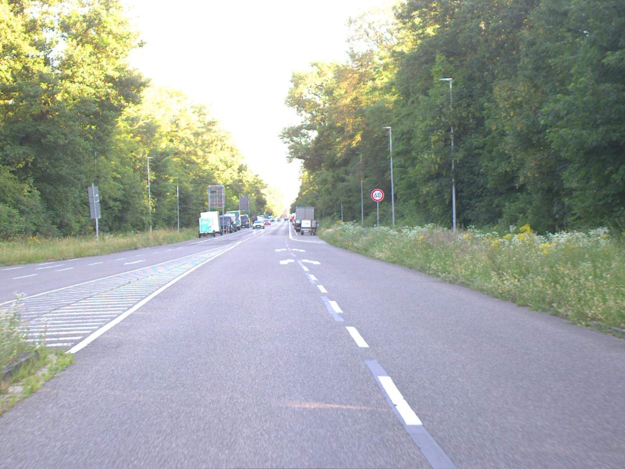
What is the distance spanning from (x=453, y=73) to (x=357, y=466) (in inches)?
2543

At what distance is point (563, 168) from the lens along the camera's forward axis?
47266 mm

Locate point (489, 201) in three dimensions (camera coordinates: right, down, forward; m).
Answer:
(8.83, -1.67, 67.34)

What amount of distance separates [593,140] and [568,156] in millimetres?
9602

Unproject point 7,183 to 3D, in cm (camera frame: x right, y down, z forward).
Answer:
(-1729, -286, 7564)

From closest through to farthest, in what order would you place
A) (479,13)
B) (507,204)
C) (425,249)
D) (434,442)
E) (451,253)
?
(434,442)
(451,253)
(425,249)
(507,204)
(479,13)

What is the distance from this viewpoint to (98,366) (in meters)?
14.1

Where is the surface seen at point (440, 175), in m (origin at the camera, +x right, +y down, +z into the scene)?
(7.00, -3.22, 73.58)

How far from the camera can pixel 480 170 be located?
6769cm

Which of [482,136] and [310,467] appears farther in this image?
[482,136]

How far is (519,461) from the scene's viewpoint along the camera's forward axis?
8598mm

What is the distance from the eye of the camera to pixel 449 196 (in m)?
75.5

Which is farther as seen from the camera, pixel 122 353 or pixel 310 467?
pixel 122 353

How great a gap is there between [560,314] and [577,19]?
912 inches

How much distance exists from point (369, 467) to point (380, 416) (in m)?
2.15

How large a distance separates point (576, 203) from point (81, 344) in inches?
1365

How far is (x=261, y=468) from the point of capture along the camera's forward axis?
8301 mm

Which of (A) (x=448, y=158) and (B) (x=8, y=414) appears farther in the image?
(A) (x=448, y=158)

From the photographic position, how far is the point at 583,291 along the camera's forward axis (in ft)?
66.1

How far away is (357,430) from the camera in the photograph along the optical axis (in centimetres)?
974

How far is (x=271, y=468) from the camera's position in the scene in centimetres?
834

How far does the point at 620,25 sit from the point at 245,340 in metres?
23.4

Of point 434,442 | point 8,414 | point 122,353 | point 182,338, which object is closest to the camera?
point 434,442
